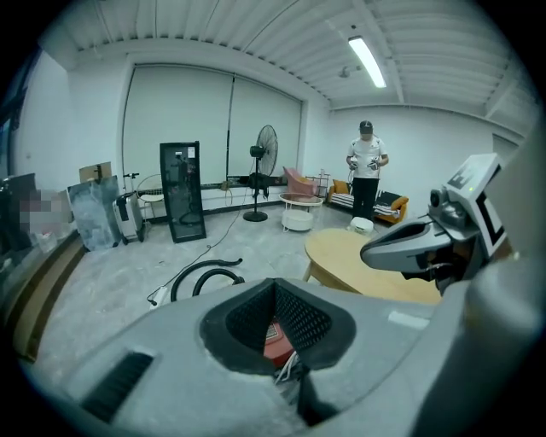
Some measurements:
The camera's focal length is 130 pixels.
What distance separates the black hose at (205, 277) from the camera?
Its depth is about 628 mm.
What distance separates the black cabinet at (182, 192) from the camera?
Its depth is about 1161 mm.
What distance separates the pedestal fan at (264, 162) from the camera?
Its depth is about 1926 mm.
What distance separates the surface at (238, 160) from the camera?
Its depth is about 2341 mm.
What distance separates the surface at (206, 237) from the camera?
Its depth is about 1448 mm.
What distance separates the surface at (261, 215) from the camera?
Its depth is about 2180 mm.
